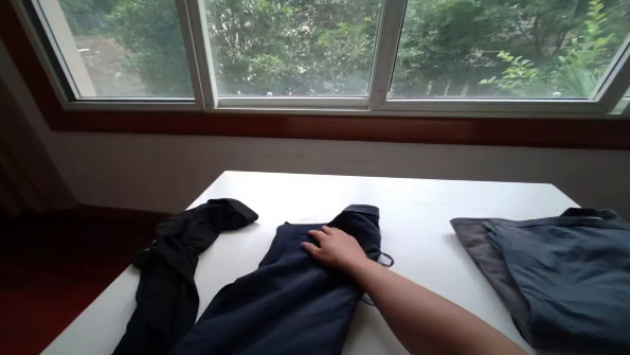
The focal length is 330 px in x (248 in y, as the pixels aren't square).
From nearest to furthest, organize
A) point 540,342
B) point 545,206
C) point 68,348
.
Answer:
point 68,348 < point 540,342 < point 545,206

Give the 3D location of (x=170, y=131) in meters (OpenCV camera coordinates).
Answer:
(-0.737, -0.310, 1.641)

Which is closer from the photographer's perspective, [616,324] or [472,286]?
[616,324]

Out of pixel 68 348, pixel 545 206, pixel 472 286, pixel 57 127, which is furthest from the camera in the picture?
pixel 57 127

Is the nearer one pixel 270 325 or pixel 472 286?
pixel 270 325

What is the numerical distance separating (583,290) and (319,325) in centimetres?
38.8

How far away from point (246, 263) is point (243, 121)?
1.179 metres

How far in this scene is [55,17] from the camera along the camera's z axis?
1.442 metres

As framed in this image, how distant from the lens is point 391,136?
161.0 cm

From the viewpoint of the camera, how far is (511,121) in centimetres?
142.8

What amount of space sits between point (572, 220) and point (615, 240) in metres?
0.070

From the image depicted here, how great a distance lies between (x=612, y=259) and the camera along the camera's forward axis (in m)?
0.591

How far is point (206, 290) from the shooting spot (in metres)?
0.500

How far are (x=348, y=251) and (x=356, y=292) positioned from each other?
95 millimetres

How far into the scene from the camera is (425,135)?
159.5cm

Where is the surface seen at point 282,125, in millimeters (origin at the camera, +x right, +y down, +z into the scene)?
(-162, -314, 1601)

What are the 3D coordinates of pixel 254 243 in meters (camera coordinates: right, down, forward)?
(-0.123, 0.176, 0.643)

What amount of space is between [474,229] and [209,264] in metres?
0.520

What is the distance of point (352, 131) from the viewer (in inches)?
62.94

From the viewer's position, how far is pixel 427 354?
33.3 cm

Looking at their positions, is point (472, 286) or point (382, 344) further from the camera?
point (472, 286)

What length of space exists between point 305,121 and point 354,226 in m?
1.008

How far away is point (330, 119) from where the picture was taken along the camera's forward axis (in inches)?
60.21
